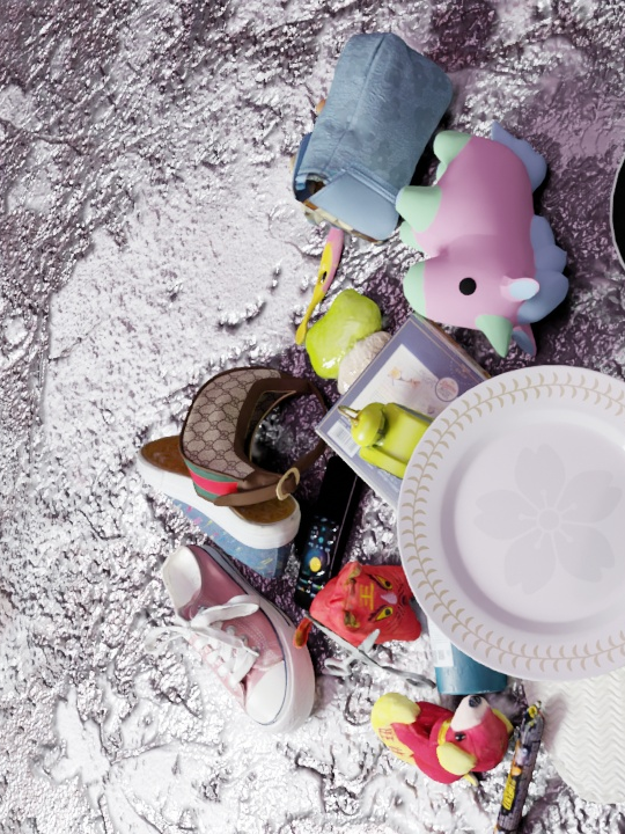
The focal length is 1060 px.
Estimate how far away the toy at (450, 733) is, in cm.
88.5
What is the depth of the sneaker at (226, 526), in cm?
109.2
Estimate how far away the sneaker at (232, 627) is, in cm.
103.5
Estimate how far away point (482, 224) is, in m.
0.885
